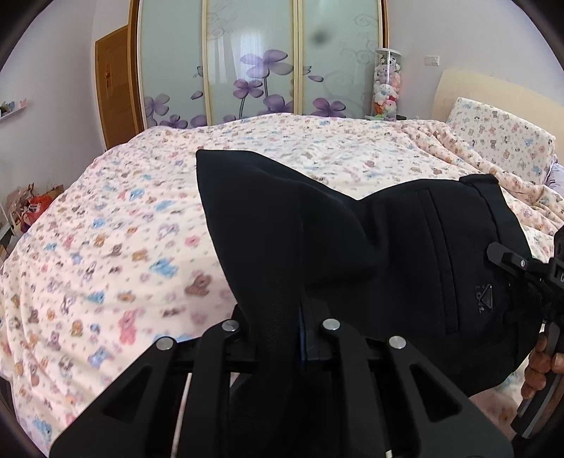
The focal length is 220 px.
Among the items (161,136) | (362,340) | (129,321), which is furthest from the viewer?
(161,136)

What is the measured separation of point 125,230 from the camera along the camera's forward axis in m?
0.344

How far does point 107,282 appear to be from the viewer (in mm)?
248

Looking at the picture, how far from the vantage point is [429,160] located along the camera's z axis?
0.629m

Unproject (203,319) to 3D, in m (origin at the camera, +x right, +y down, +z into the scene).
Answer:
(-0.088, 0.101, 0.217)

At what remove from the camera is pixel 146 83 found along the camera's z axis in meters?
1.458

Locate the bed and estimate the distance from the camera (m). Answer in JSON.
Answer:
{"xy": [105, 229], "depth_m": 0.346}

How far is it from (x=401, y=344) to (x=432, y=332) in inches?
4.63

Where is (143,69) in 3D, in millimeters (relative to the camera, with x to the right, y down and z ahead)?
(-1364, -1587, 1354)

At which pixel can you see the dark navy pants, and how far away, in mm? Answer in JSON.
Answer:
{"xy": [352, 246], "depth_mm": 158}

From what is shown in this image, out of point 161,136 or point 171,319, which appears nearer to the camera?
point 171,319

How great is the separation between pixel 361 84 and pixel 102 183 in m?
2.199

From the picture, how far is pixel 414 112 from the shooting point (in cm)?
135.4

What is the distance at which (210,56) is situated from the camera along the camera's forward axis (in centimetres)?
141.5

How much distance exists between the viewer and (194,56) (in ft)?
4.540

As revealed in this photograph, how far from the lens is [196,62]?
1.432m

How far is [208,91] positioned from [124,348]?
6.892 feet

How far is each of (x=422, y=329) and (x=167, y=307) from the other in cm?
27.3

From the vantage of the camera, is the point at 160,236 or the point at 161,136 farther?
the point at 161,136
